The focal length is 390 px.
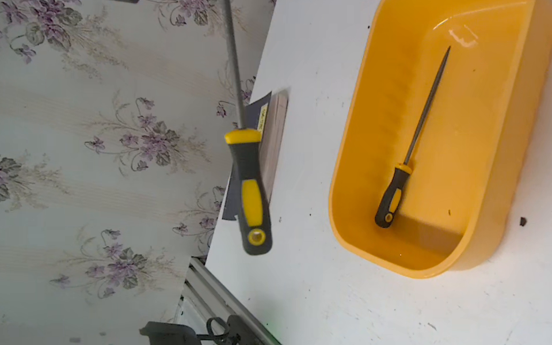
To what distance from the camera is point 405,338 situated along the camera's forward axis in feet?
1.058

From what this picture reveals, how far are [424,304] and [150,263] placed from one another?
549 millimetres

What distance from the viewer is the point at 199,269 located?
723 millimetres

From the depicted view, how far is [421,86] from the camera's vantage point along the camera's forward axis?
1.239 ft

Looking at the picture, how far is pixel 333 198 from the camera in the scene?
35.3 centimetres

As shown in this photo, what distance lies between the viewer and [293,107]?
583mm

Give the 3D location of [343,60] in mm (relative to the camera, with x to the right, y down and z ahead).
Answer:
(89, -132, 507)

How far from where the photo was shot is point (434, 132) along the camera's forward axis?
0.347 m

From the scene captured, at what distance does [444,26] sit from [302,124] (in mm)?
234

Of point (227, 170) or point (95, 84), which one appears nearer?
point (95, 84)

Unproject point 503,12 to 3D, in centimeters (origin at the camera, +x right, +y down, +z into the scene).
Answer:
(19.5, -13.0, 31.2)

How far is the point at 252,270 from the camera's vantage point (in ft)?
1.889

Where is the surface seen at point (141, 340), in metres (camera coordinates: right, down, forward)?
(-0.141, 0.174, 0.462)

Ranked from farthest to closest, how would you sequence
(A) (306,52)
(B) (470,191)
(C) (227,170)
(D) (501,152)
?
(C) (227,170), (A) (306,52), (B) (470,191), (D) (501,152)

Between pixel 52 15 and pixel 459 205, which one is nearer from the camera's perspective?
pixel 459 205

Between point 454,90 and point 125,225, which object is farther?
point 125,225

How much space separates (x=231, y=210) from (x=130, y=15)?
1.006 feet

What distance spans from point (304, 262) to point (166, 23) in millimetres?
439

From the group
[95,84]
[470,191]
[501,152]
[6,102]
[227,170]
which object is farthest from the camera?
[227,170]

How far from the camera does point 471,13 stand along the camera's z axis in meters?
0.340

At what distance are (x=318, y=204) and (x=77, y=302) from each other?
1.489 ft

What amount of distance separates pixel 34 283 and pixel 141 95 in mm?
307

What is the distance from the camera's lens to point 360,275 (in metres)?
0.389
